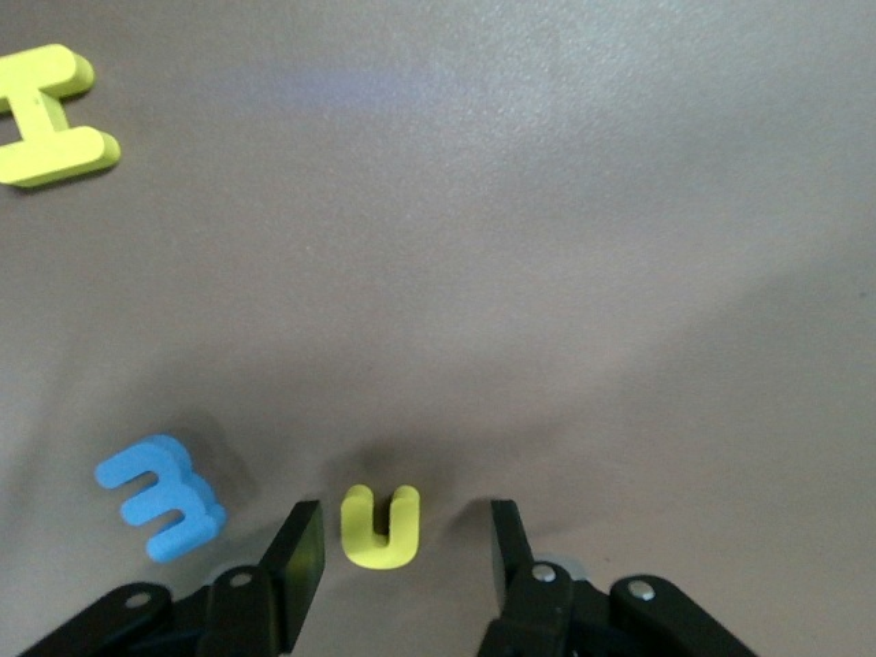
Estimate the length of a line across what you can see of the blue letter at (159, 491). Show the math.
Real size ≈ 3.7 cm
Edges: (130, 447), (196, 548)
Apparent size = √((196 - 130)² + (548 - 447)²) = 121 px
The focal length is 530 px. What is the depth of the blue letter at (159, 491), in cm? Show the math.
Distance from the camera = focal length × real size / apparent size = 530 × 3.7 / 121 = 16.2 cm
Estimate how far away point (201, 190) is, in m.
0.15
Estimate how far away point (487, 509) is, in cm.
16.7
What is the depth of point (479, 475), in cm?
16.5
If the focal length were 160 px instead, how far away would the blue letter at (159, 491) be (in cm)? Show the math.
Distance from the camera = focal length × real size / apparent size = 160 × 3.7 / 121 = 4.9 cm
